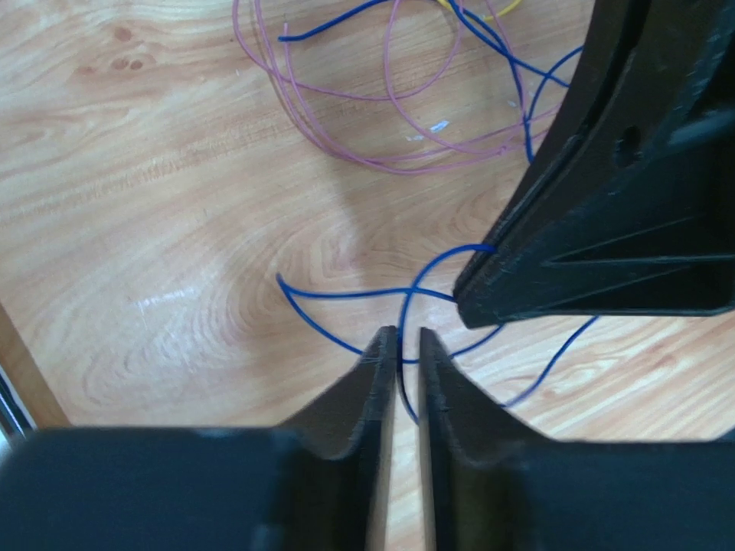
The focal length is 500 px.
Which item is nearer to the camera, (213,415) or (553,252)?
(553,252)

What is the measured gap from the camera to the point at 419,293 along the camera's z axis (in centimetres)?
21.8

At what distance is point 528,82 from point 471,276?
11.8 cm

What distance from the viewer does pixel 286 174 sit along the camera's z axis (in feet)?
0.67

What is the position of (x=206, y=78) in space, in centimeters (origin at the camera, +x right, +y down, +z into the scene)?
(-6.1, -7.5, 19.6)

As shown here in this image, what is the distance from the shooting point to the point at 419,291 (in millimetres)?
217

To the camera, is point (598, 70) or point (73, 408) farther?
point (73, 408)

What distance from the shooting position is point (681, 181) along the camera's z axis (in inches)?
4.49

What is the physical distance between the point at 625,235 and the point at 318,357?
0.13m

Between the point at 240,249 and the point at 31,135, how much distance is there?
8.0 cm

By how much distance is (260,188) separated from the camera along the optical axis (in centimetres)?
20.2

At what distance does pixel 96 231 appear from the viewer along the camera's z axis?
0.19 meters

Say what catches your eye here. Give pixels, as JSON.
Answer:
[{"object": "purple cables", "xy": [419, 164]}]

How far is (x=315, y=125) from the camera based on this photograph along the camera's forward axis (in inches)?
8.09

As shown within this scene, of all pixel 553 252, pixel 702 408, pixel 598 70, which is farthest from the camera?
pixel 702 408

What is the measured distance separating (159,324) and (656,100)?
179 mm

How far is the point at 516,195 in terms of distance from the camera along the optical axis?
14.4 centimetres

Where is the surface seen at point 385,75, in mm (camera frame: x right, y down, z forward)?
(8, -85, 211)
